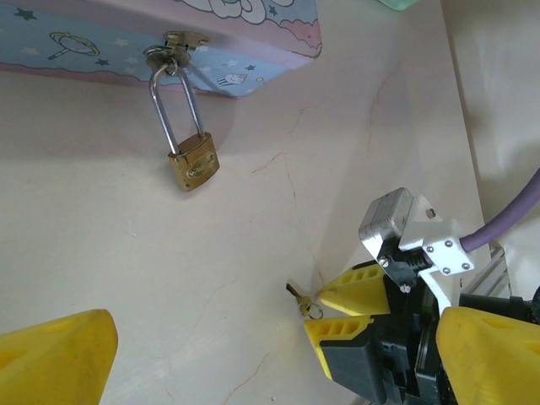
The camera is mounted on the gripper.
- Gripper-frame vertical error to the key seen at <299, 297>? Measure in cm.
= down: 11.4
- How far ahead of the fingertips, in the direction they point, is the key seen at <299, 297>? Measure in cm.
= 13.4
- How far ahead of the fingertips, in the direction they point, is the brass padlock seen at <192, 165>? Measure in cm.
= 11.7
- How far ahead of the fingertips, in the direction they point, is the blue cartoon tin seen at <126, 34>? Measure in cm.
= 9.2
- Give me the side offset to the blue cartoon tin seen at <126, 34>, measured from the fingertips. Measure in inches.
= left: 2.6
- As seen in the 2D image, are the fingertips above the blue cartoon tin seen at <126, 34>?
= no
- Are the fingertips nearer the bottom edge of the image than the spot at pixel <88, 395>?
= no
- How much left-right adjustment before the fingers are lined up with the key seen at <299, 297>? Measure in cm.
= right: 2.0
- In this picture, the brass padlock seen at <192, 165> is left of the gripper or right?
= left
